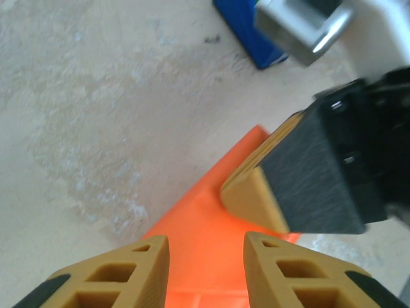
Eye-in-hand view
the paper seen at (211, 212) offset from fingertips along pointing direction = 5 centimetres
